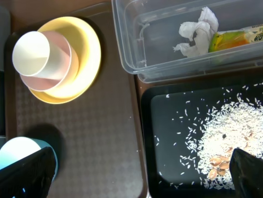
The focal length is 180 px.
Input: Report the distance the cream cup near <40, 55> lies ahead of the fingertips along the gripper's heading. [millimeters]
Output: 226
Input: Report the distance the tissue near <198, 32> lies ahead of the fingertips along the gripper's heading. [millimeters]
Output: 235
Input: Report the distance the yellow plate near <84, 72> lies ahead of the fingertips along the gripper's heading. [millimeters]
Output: 281
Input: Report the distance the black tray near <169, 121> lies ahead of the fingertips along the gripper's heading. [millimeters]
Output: 201
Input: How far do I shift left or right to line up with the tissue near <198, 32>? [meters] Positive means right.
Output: 0.093
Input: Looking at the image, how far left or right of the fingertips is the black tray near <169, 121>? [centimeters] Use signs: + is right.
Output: 5.1
